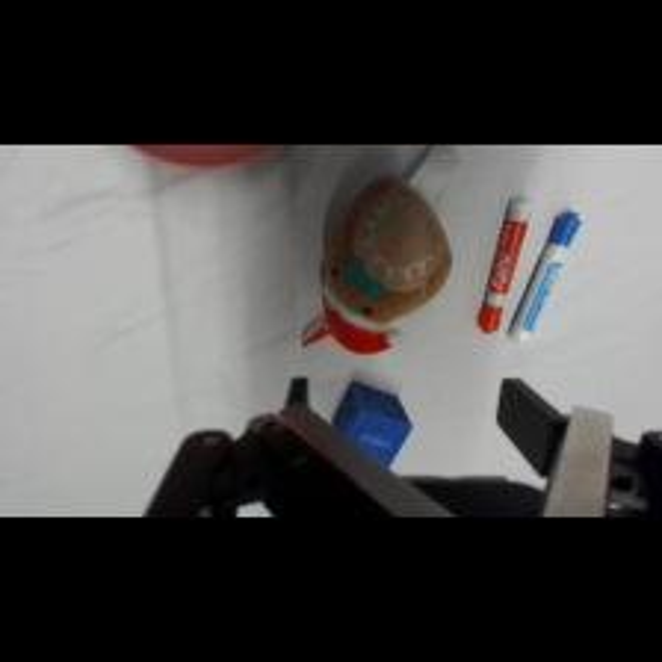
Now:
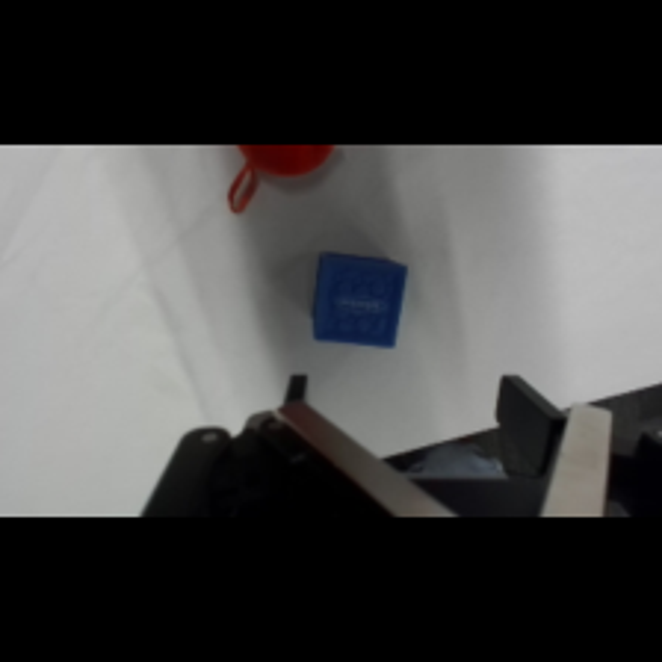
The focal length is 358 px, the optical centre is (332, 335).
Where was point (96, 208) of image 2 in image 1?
[202, 314]
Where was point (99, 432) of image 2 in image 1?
[146, 460]
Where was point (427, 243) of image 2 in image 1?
[425, 392]
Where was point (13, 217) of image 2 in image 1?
[137, 304]
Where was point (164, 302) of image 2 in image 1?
[229, 386]
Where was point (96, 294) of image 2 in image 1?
[180, 368]
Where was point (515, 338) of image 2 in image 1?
[462, 462]
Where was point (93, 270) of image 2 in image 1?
[184, 353]
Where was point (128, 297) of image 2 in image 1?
[204, 376]
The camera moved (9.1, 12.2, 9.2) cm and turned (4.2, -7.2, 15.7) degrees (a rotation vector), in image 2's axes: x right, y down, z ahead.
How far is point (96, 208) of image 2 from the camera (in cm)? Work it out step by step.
Match in image 1: (202, 314)
Lens distortion: small
With the camera's turn undone = (202, 314) rotated by (-4.2, 7.2, -15.7) degrees = (253, 369)
Parallax in y = 369 - 208 = 161 px
Pixels from centre = 369 - 335 = 34 px
Depth = (focal length * move down - pixels from centre * move ahead) / parallax = (358 * 12.2 - 34 * 9.2) / 161 = (4367.6 - 312.8) / 161 = 4054.8 / 161 = 25.2 cm
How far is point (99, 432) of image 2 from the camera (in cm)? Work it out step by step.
Match in image 1: (146, 460)
Lens distortion: small
With the camera's turn undone = (146, 460) rotated by (-4.2, 7.2, -15.7) degrees = (237, 522)
Parallax in x = 237 - 99 = 138 px
Pixels from centre = 237 - 332 = -95 px
Depth = (focal length * move right - pixels from centre * move ahead) / parallax = (358 * 9.1 - (-95) * 9.2) / 138 = (3257.8 - (-874)) / 138 = 4131.8 / 138 = 29.9 cm
